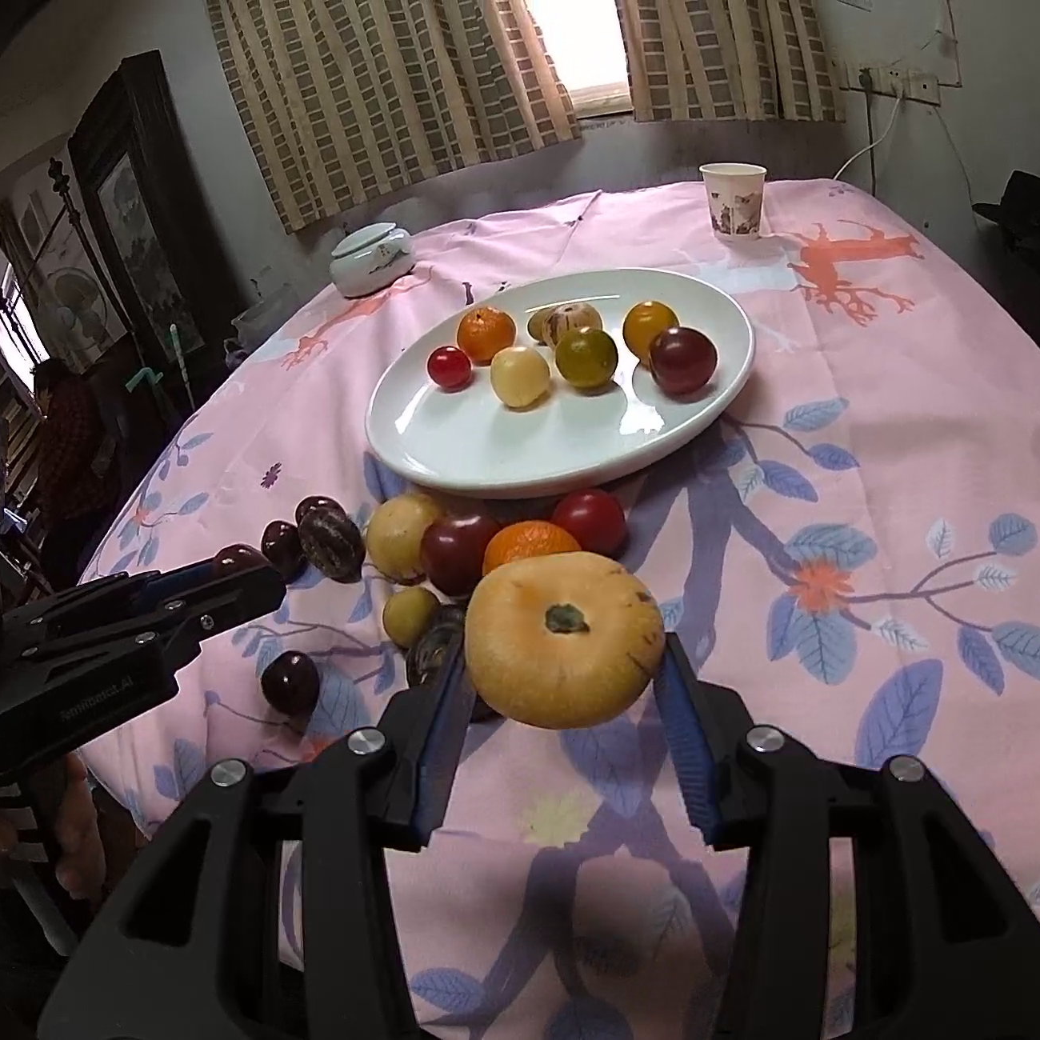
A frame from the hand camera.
Would a robot that believes the paper cup is further left than the lidded white jar in this view be mistaken?
Options: no | yes
Answer: yes
Which way should the gripper drift, right or left, to steer clear of the paper cup?
Options: right | left
Answer: left
If a grayscale depth render shows close things white and distant things black, which would be whiter, the flat yellow-orange fruit seen at (x=565, y=637) or the lidded white jar?
Options: the lidded white jar | the flat yellow-orange fruit
Answer: the flat yellow-orange fruit
Which way would a fan aimed from the lidded white jar at the flat yellow-orange fruit seen at (x=565, y=637) push the air, right or left as seen by the camera?
Options: right | left
Answer: right
With equal real widths, which would appear narrower in the image: the lidded white jar or the flat yellow-orange fruit seen at (x=565, y=637)?
Options: the flat yellow-orange fruit | the lidded white jar
Answer: the lidded white jar
